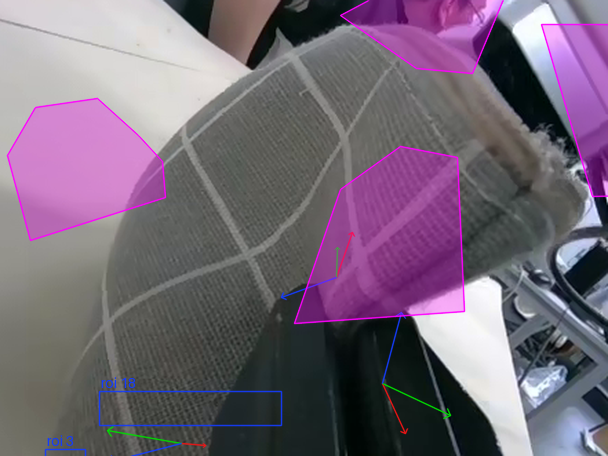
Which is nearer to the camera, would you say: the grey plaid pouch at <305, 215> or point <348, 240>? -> point <348, 240>
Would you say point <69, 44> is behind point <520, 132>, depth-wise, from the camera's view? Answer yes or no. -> yes
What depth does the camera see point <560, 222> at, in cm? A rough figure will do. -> around 7 centimetres
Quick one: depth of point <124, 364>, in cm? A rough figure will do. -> around 11 centimetres
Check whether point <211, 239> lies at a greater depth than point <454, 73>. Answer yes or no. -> yes
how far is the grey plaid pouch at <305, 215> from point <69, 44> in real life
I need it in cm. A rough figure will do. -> around 30 centimetres
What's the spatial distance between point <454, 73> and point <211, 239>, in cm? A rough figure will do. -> around 6 centimetres
